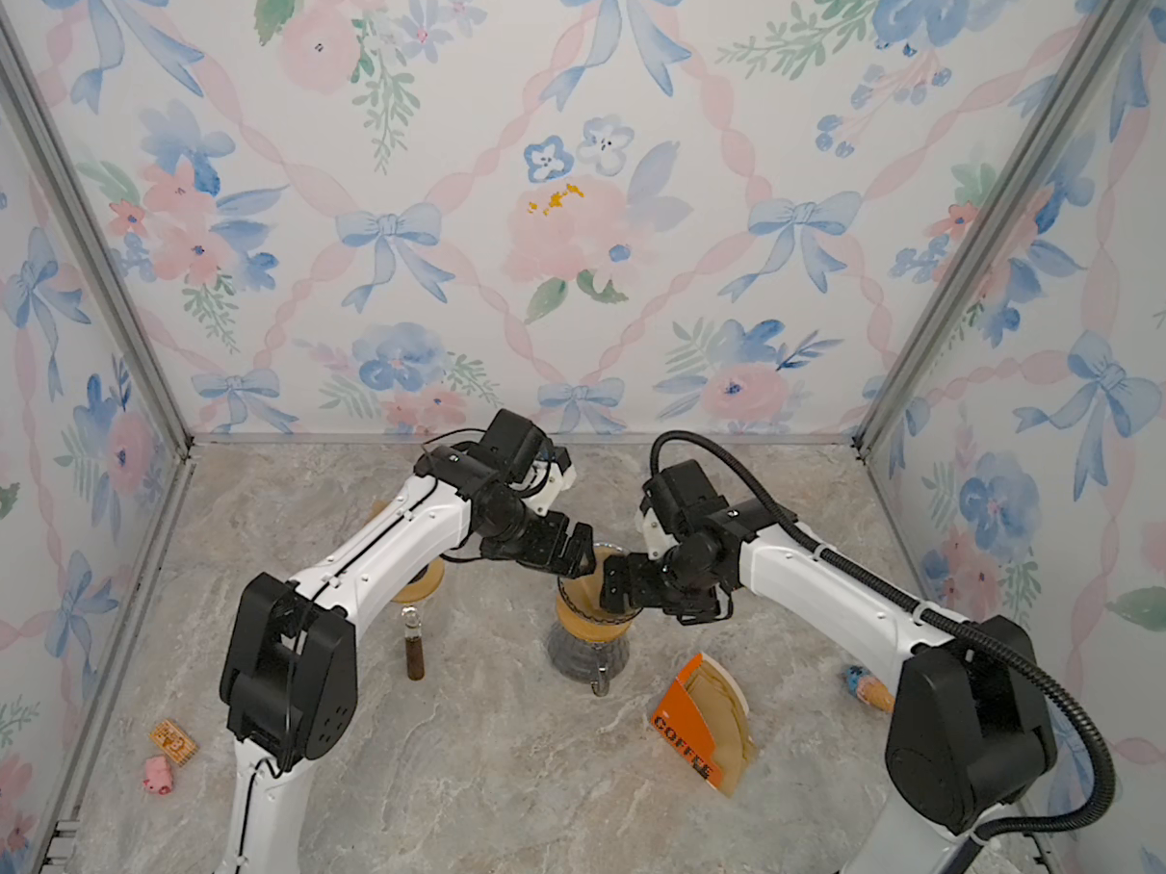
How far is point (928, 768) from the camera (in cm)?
49.5
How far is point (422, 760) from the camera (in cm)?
89.2
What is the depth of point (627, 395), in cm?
122.6
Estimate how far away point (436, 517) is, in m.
0.631
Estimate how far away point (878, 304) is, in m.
1.085
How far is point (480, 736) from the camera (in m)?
0.913
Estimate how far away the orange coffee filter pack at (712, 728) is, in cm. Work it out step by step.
Edge pixels: (681, 759), (743, 697)
Physical span: about 10.8 cm
Apparent span = sqrt((743 - 681)^2 + (759 - 697)^2) = 88 px
Focal length: about 720 px
Distance from the camera = focal length * physical span / apparent span = 720 * 10.8 / 88 = 88.4 cm
